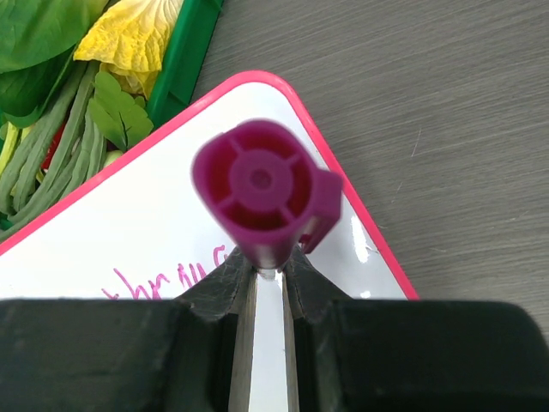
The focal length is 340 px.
(1) How far does the camera sit from the spot at column 450, row 168? Tell me briefly.
Solution: The camera is 11.0 inches from the spot at column 450, row 168.
(2) How far does the camera sit from the spot at column 45, row 200? Tell me briefly.
Solution: The camera is 11.9 inches from the spot at column 45, row 200.
(3) How far does the camera sit from the spot at column 310, row 14? Tell me briefly.
Solution: The camera is 14.1 inches from the spot at column 310, row 14.
(4) How far does the camera sit from the spot at column 506, row 221? Tell me briefly.
Solution: The camera is 10.2 inches from the spot at column 506, row 221.
(5) How far does the camera sit from the spot at column 377, row 273? Tell me briefly.
Solution: The camera is 7.2 inches from the spot at column 377, row 273.
